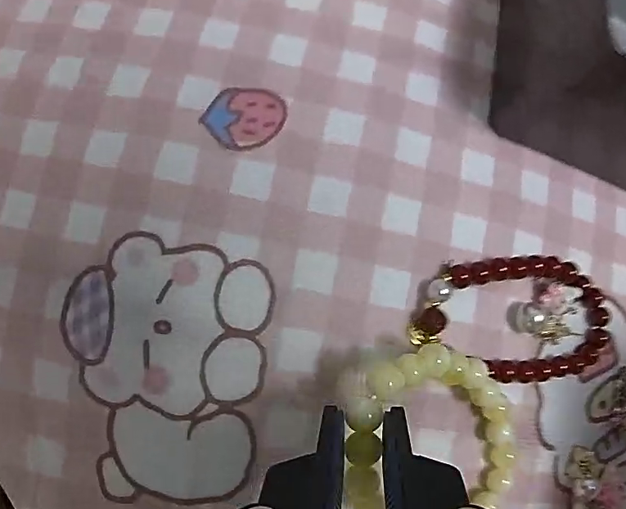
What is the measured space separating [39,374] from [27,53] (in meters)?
0.108

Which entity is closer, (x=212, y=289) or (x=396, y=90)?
(x=212, y=289)

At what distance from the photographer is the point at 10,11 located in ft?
0.480

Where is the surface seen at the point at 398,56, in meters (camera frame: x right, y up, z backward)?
(0.029, 0.071, -0.168)

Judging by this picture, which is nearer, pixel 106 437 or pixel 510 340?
pixel 106 437

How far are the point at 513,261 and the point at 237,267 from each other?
0.090m

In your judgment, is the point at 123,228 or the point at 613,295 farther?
the point at 613,295

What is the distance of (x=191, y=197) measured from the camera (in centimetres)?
14.8

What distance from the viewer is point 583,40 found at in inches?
4.57

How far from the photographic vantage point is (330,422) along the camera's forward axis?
0.111m

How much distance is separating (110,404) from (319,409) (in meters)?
0.063

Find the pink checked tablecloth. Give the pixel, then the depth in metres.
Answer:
(165, 40), 0.154 metres

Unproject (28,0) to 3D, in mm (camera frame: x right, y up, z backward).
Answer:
(-108, 96, -148)

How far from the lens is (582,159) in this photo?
0.167m

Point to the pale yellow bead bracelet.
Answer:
[484,397]

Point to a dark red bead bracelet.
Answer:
[525,318]

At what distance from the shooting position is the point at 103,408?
0.134 m

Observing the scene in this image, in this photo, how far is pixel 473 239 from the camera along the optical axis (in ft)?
0.530

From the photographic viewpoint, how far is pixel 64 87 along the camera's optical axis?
146 mm

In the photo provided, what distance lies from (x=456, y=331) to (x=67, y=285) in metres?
0.122
